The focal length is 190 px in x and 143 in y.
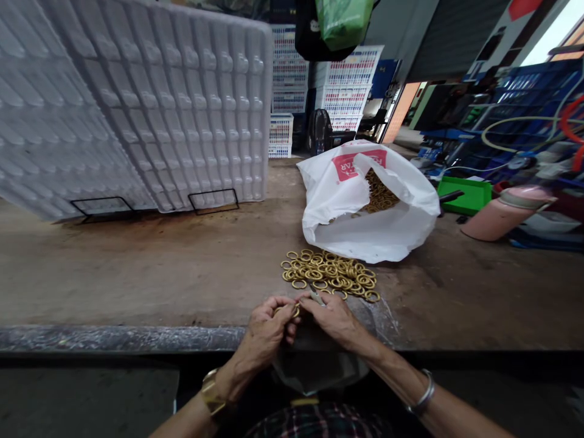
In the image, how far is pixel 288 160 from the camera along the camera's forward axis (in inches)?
45.09

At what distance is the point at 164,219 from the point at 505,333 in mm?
852

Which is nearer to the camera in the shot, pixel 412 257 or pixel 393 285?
pixel 393 285

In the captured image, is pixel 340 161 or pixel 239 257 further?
pixel 340 161

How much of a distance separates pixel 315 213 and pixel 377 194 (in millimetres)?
374

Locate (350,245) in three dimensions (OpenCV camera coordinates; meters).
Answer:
(0.150, 0.092, 0.511)

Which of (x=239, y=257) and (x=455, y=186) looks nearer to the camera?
(x=239, y=257)

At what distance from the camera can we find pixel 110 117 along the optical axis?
13.74 inches

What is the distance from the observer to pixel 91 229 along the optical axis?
531 mm

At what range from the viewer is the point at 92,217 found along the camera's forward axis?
579mm

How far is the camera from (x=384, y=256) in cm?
47.0

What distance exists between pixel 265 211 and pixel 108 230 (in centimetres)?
49.1

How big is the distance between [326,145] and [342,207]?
1029mm

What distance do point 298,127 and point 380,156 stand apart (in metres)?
3.404

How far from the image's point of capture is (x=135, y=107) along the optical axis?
358 millimetres

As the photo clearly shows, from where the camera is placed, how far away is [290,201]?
0.719m

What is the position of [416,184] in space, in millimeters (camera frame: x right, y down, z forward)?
(311, -117, 507)

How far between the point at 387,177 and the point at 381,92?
3782mm

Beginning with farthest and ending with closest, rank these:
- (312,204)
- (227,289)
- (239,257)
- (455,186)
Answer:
(455,186) > (312,204) > (239,257) > (227,289)

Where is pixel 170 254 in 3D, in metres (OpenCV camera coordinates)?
(-0.312, 0.121, 0.460)

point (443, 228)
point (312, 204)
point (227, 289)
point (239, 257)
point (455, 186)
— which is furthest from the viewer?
point (455, 186)

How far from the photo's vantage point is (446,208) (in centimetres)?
70.6

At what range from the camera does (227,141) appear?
0.498m
